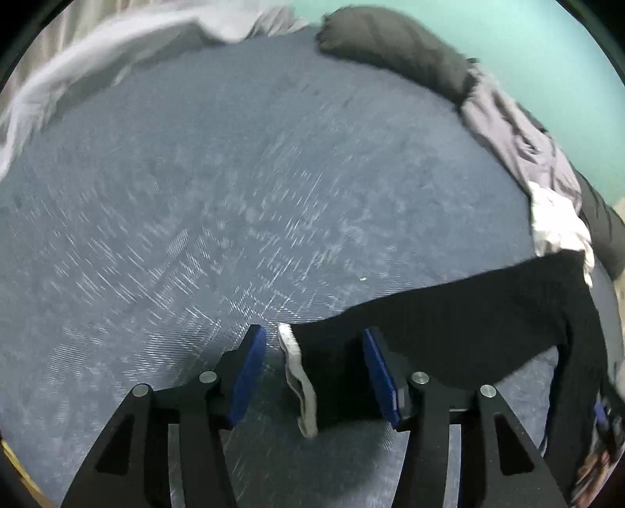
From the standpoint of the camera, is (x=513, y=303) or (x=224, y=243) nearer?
(x=224, y=243)

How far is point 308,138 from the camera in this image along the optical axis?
234 millimetres

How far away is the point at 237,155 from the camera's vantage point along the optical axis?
7.65 inches

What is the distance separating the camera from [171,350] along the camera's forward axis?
0.368 feet

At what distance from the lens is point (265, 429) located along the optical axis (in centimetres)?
10.7

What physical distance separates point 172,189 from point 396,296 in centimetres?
19.0

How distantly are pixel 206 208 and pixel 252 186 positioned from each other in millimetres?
42

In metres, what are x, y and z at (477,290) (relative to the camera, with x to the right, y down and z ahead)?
(0.155, 0.024, 0.189)

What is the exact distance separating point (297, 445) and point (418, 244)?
7.24 inches

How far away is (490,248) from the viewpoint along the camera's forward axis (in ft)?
0.784

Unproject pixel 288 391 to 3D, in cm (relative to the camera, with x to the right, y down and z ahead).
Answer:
(-1.4, 7.0, 12.1)

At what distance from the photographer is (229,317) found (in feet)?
0.431

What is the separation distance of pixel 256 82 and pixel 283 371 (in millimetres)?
385

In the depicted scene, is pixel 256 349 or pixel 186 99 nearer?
pixel 256 349

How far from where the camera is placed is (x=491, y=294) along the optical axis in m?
0.193

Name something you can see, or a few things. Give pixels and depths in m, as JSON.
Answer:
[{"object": "bed", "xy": [195, 215], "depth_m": 0.155}]

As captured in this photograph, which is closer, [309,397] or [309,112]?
[309,397]

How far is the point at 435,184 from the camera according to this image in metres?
0.264
